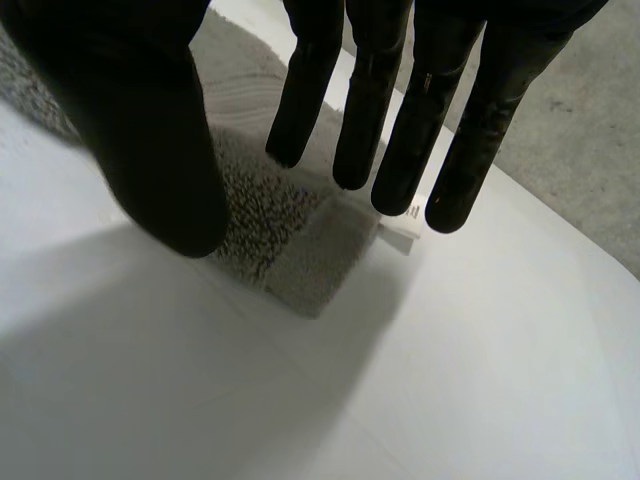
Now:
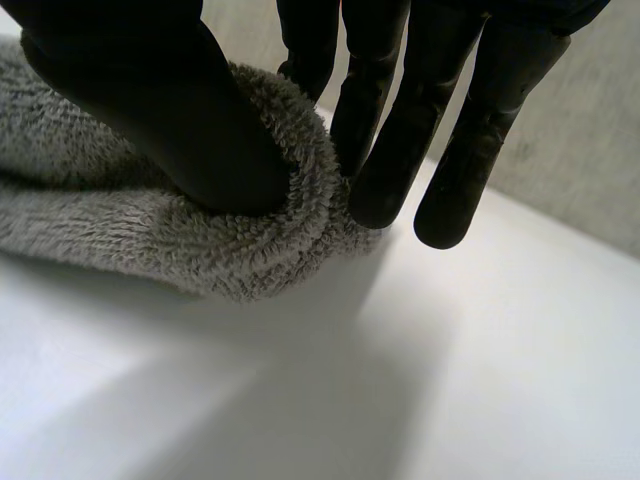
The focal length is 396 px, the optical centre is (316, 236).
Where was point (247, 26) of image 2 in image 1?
out of view
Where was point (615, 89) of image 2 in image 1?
out of view
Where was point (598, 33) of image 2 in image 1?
out of view
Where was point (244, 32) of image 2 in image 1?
out of view
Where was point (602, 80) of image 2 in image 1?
out of view
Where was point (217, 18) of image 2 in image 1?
out of view
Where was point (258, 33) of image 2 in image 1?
out of view
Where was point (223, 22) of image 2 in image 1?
out of view
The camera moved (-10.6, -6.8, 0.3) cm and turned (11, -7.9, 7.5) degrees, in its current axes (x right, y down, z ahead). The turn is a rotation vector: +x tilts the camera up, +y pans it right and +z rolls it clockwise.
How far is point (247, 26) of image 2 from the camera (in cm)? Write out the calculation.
Same point in image 1: out of view, so can't triangulate
Depth ≈ 78.9 cm
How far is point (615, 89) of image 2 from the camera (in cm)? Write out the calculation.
Same point in image 1: out of view, so can't triangulate
Depth ≈ 51.1 cm
